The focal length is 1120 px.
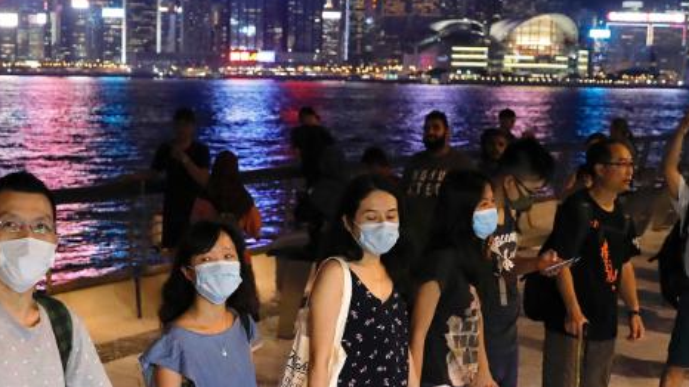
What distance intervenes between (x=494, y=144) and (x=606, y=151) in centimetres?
402

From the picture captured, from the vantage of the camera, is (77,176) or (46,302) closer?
(46,302)

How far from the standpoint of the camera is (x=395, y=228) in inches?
154

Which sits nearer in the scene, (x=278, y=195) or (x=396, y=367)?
(x=396, y=367)

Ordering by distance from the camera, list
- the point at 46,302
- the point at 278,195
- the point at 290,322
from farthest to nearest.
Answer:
the point at 278,195 → the point at 290,322 → the point at 46,302

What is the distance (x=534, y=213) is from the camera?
15.5 metres

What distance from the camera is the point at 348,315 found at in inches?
155

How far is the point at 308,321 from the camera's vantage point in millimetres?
3850

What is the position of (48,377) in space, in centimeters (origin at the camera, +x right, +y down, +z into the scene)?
(-72, 45, 267)

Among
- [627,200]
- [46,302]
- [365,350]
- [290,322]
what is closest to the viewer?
[46,302]

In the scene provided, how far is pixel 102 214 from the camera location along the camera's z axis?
39860 millimetres

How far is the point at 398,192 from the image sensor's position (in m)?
4.23

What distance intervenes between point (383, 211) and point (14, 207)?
1525mm

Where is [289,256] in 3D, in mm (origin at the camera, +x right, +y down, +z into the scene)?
(-479, 540, 9608)

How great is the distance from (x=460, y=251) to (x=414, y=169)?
335 cm

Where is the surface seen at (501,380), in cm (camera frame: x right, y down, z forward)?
(73, 88, 529)

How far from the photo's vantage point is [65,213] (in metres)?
36.1

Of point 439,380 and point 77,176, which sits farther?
point 77,176

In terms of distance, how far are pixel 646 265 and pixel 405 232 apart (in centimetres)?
957

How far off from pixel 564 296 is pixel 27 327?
3.59m

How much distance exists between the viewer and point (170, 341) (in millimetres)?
3325

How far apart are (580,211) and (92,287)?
4.75 meters

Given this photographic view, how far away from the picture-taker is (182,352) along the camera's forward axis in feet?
10.9
